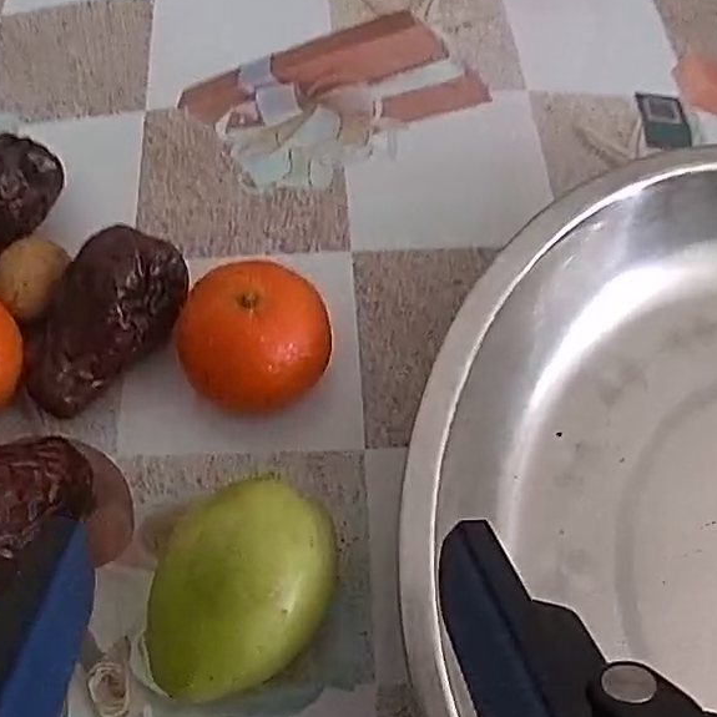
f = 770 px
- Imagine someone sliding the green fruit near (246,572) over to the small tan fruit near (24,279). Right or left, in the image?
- Left
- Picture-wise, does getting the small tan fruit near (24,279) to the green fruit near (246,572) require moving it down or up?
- Down
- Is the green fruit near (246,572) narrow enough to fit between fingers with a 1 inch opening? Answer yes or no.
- No
